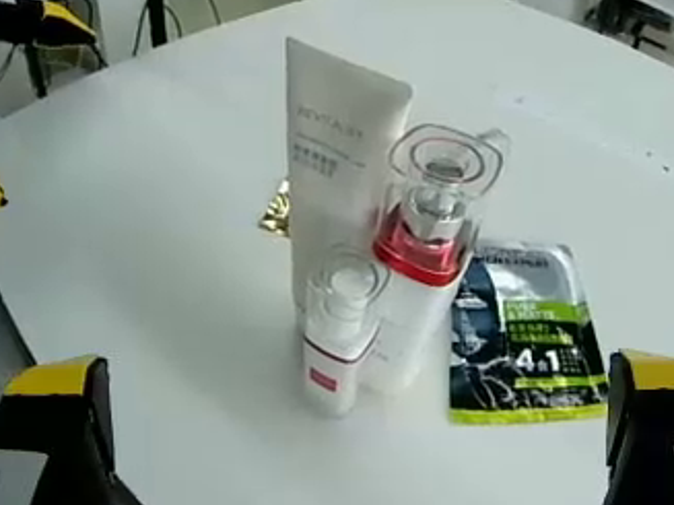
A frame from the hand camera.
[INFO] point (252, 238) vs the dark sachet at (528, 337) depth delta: 5.5 centimeters
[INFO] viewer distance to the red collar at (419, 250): 16.8 centimeters
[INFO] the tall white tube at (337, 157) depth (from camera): 17.4 centimeters
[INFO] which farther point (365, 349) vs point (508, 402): point (508, 402)
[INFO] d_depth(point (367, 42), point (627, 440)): 55.4 centimeters
